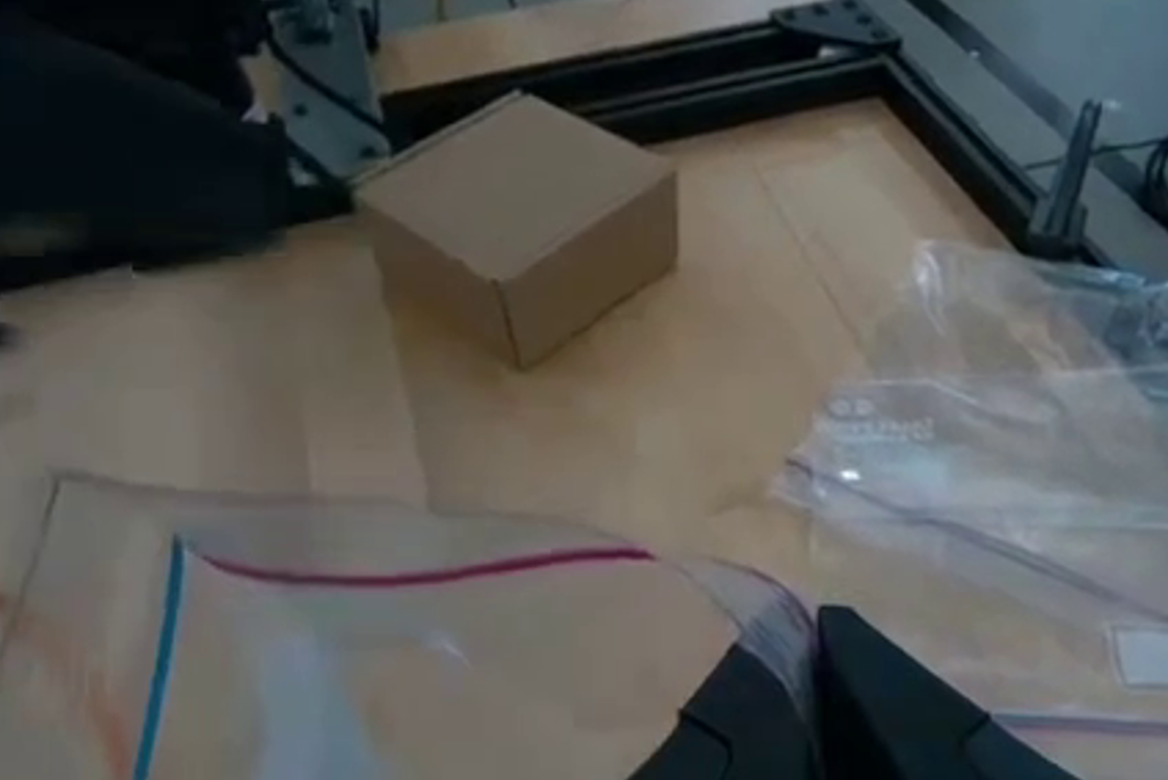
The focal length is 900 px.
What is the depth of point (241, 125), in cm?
15.6
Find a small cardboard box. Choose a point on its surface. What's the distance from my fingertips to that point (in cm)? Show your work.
Where the fingertips would meet: pixel (801, 644), depth ≈ 10.9 cm
Small cardboard box: pixel (519, 213), depth ≈ 38.3 cm
Forward = object depth − fingertip depth = 38.3 − 10.9 = 27.4 cm
Right of the fingertips ≈ -9.4 cm
Down from the fingertips ≈ -13.7 cm
Distance = √(forward² + right² + down²) = √(27.4² + (-9.4)² + (-13.7)²) = 32.0 cm
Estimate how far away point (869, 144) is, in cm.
49.9
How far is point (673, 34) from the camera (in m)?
0.57
